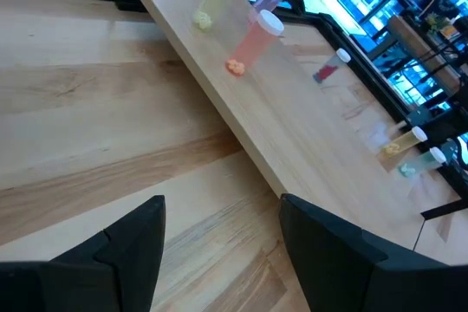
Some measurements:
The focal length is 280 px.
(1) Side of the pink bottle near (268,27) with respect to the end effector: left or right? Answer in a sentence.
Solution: To reach the pink bottle near (268,27), the hand has to go right.
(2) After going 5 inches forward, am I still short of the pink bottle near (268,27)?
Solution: yes
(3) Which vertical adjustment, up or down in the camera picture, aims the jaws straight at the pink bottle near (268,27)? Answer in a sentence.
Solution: From the wrist cam's viewpoint, getting the tool on the pink bottle near (268,27) means going up.
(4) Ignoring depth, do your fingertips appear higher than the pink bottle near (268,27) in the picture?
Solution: No.
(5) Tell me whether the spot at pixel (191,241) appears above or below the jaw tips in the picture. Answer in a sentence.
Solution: The spot at pixel (191,241) appears below the jaw tips in the picture.
